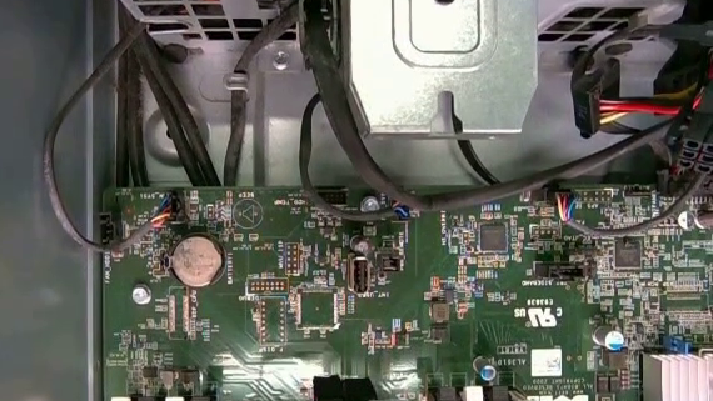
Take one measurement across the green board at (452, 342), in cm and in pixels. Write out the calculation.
Real size ≈ 25.2 cm
Opposite edges: (102, 334), (700, 348)
Apparent size = √((700 − 102)² + (348 − 334)²) = 598 px
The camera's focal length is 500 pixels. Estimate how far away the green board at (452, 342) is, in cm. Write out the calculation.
Depth = focal length × real size / apparent size = 500 × 25.2 / 598 = 21.1 cm
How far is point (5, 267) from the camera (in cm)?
14.3
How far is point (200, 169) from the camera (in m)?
0.21
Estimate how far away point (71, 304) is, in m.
0.18
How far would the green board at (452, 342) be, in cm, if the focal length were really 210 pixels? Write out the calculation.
Depth = focal length × real size / apparent size = 210 × 25.2 / 598 = 8.8 cm
